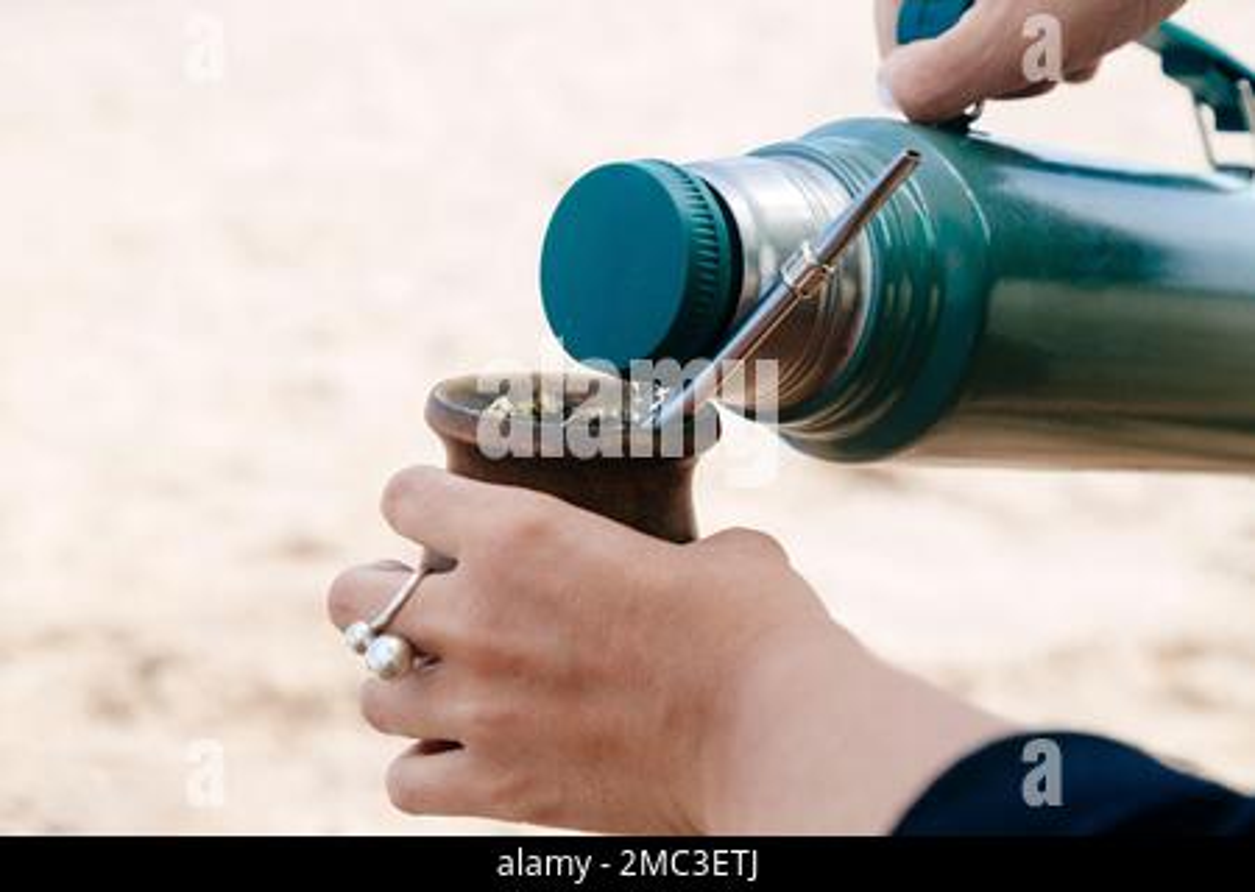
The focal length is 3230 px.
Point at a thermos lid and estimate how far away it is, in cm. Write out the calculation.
Location: (640, 266)
Opposite edges: (623, 369), (656, 163)
Apparent span = √((656 - 623)² + (369 - 163)²) = 209 px
Real span ≈ 5.4 cm
Distance from the camera = focal length × real span / apparent span = 3230 × 5.4 / 209 = 83.5 cm
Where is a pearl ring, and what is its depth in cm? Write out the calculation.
Location: (377, 636)
Opposite edges: (372, 670), (425, 561)
Apparent span = √((425 - 372)² + (670 - 561)²) = 121 px
Real span ≈ 3.1 cm
Distance from the camera = focal length × real span / apparent span = 3230 × 3.1 / 121 = 82.8 cm
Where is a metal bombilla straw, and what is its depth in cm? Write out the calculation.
Location: (785, 294)
Opposite edges: (659, 427), (918, 154)
Apparent span = √((918 - 659)² + (427 - 154)²) = 376 px
Real span ≈ 9.5 cm
Distance from the camera = focal length × real span / apparent span = 3230 × 9.5 / 376 = 81.6 cm
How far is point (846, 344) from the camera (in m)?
0.869
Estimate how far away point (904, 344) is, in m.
0.885
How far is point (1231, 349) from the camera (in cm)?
97.1
